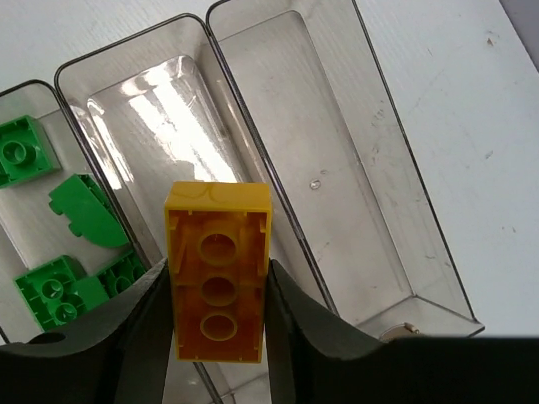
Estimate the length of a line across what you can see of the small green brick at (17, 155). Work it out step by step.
Real size ≈ 3.2 cm
Edges: (5, 123), (27, 180)
Size in the image = √((27 - 5)² + (180 - 123)²) = 61 px
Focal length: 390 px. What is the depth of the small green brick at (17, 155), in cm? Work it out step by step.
Depth = focal length · real size / size in the image = 390 · 3.2 / 61 = 20.5 cm
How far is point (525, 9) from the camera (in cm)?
27.6
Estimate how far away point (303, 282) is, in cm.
27.6
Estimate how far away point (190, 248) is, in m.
0.125
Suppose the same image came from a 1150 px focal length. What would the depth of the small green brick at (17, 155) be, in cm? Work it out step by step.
Depth = focal length · real size / size in the image = 1150 · 3.2 / 61 = 60.3 cm
